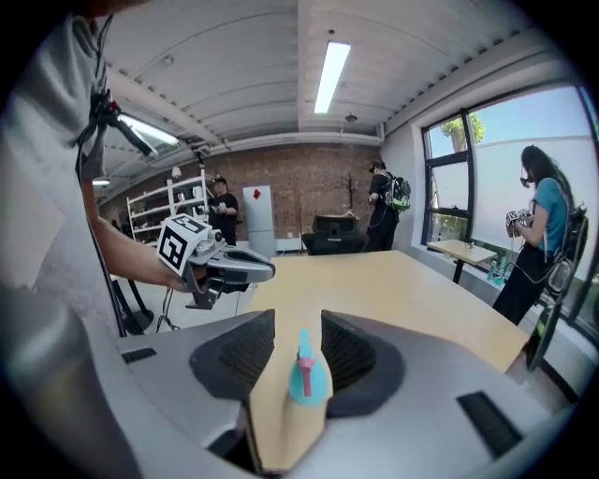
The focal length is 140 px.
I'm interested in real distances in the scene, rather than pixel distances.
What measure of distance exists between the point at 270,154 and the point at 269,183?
0.653m

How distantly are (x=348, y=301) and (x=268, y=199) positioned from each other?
7.716ft

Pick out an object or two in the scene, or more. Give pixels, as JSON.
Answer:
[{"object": "bottle", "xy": [305, 380]}]

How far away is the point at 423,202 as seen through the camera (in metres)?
1.967

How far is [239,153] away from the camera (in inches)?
107.82

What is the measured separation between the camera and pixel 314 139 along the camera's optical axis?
2.501 meters

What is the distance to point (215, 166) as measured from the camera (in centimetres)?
281.5

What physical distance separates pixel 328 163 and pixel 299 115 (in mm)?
1209

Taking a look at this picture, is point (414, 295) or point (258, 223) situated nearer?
point (414, 295)

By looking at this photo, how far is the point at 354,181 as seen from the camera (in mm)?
2908

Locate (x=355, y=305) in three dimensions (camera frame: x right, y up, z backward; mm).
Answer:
(215, -234, -508)

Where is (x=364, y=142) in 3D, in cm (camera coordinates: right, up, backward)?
(137.9, 220.6, -248.8)

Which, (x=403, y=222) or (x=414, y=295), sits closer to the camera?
(x=414, y=295)

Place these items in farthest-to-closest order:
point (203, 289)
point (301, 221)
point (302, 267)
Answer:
point (301, 221) → point (302, 267) → point (203, 289)

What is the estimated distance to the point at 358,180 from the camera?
9.513 feet

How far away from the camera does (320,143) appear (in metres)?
2.689

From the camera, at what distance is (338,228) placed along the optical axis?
36.79 inches

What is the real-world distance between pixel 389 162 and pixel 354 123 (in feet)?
3.584
